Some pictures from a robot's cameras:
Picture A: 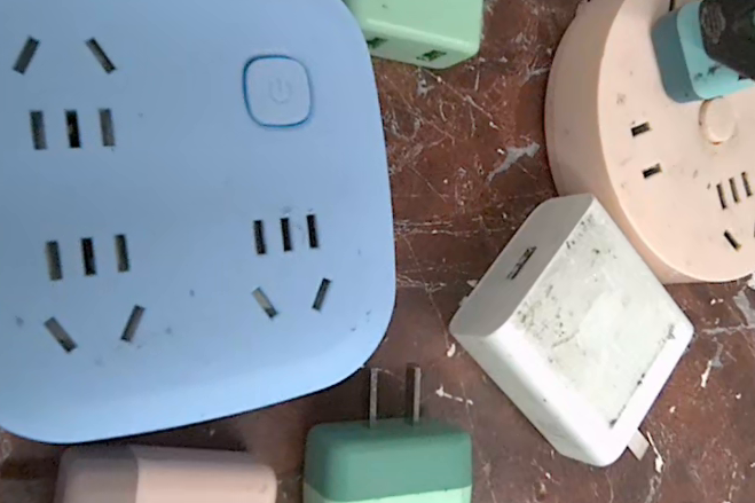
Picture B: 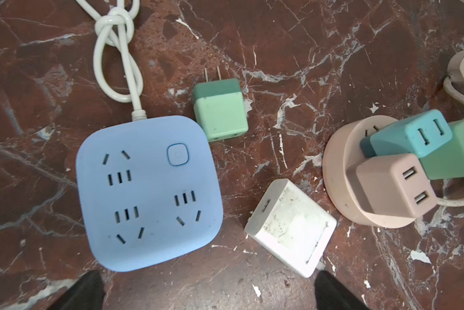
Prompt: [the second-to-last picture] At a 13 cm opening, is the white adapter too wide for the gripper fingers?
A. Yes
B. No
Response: B

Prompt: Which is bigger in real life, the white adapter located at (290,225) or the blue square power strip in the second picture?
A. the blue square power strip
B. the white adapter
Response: A

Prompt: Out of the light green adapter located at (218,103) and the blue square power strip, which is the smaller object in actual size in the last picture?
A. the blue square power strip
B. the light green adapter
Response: B

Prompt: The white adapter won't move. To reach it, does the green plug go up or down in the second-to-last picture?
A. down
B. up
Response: B

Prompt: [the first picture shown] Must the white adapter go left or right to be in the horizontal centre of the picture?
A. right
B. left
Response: B

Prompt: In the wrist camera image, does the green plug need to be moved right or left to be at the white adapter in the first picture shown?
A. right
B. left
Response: A

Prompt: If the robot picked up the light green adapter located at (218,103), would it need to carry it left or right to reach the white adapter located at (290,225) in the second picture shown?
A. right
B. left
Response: A

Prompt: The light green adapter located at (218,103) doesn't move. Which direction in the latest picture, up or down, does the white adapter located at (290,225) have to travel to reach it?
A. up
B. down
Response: A

